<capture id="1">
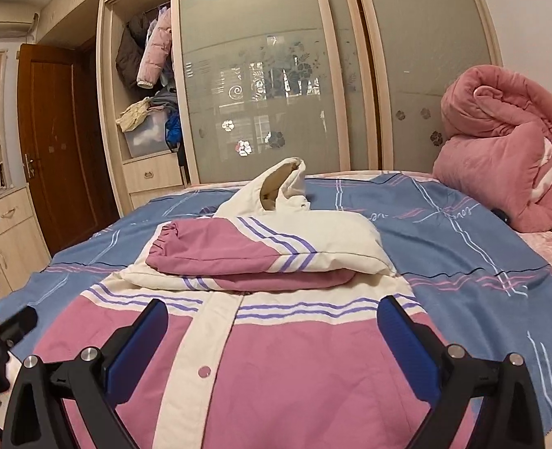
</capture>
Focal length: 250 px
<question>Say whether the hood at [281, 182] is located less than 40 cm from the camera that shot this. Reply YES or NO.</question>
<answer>NO</answer>
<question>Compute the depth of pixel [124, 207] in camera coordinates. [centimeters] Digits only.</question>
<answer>140</answer>
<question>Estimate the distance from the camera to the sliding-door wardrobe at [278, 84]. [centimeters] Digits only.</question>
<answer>105</answer>
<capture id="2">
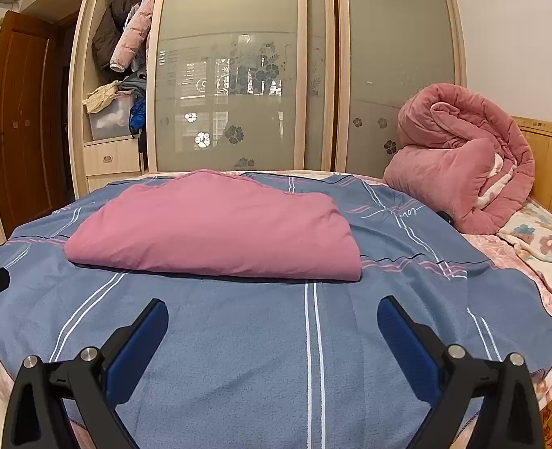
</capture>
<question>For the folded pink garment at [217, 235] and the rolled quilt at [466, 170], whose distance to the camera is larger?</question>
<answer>rolled quilt</answer>
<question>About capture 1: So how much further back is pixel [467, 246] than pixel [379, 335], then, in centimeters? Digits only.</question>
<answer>16</answer>
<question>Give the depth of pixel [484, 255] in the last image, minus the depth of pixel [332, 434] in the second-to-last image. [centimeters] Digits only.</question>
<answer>29</answer>
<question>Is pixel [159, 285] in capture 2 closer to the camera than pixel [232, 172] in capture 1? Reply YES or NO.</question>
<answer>YES</answer>
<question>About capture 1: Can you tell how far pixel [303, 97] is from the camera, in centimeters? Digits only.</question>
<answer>106</answer>
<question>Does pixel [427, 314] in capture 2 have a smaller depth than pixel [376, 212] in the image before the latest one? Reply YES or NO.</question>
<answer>YES</answer>
